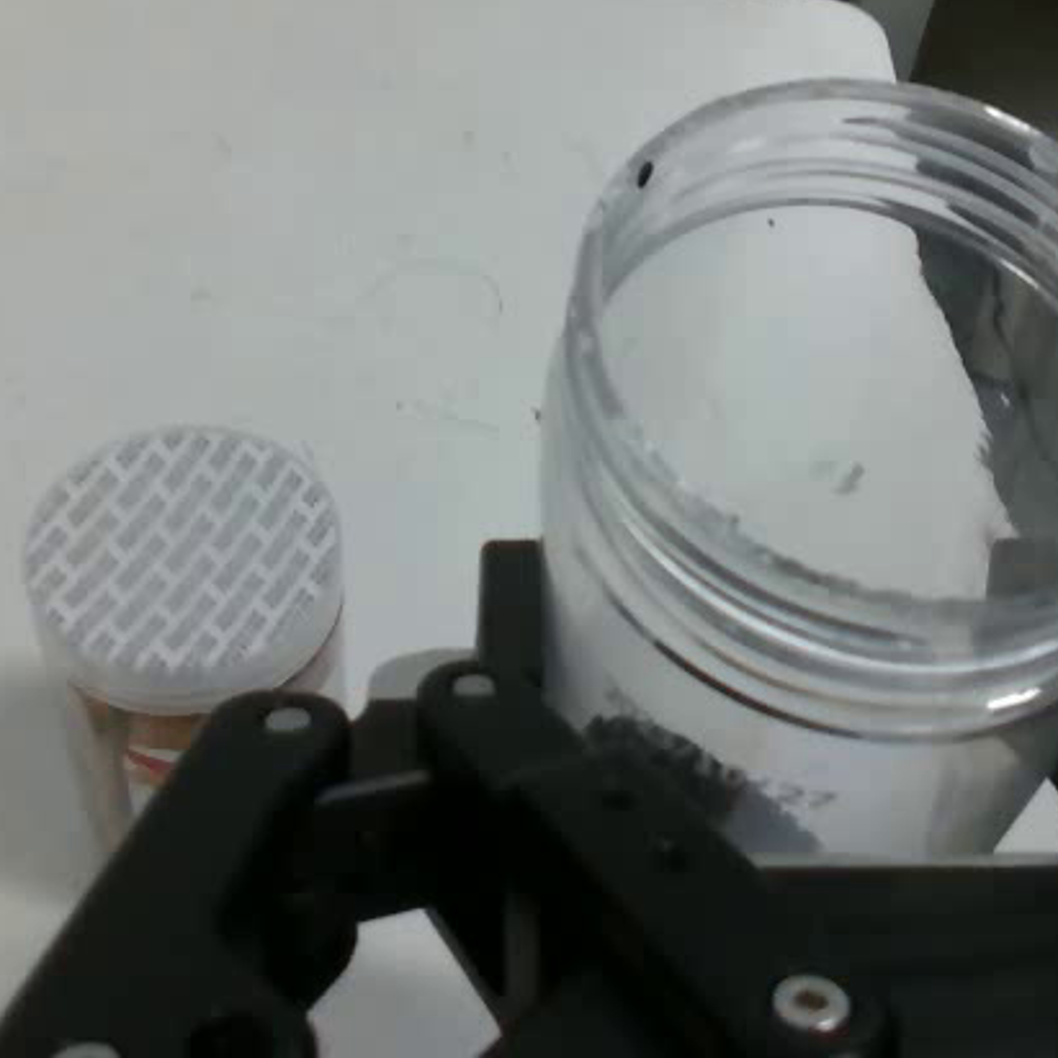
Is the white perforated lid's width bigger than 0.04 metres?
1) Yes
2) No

1

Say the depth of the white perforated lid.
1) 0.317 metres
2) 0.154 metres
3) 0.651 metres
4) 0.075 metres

1

